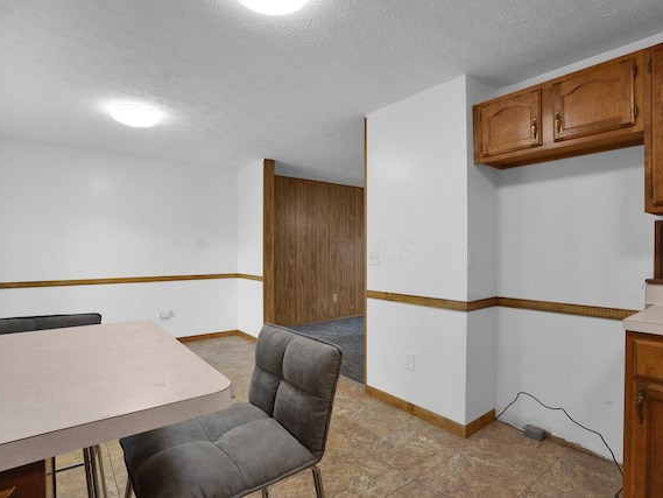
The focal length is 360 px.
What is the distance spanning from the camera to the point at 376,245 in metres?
2.80

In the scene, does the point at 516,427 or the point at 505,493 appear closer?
the point at 505,493

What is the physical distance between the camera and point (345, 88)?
2.40 meters

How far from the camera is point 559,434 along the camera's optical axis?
2.15m

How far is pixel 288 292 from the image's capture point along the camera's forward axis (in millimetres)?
5331

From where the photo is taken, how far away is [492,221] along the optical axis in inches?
94.8

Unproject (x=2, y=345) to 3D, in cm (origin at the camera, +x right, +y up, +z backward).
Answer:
(-111, -33, -123)

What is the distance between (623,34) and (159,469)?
2.73 m

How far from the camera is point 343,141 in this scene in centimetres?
362

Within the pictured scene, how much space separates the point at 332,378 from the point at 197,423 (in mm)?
541

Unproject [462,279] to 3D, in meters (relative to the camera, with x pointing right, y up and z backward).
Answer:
(0.83, -0.19, -2.22)

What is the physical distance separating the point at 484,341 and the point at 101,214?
13.4 feet

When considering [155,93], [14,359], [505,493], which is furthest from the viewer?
[155,93]

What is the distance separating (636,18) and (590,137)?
545mm

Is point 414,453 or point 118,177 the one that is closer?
point 414,453

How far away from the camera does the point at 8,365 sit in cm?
102

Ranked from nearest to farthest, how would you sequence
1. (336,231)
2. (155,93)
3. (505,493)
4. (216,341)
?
(505,493) → (155,93) → (216,341) → (336,231)

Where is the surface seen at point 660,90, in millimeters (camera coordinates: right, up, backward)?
(1501, 723, -1583)

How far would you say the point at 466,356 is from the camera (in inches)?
86.9

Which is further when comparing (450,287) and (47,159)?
(47,159)

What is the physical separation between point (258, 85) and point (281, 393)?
6.49 feet

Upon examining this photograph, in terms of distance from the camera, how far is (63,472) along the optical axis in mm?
1950

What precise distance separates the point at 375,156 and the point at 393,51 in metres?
0.92
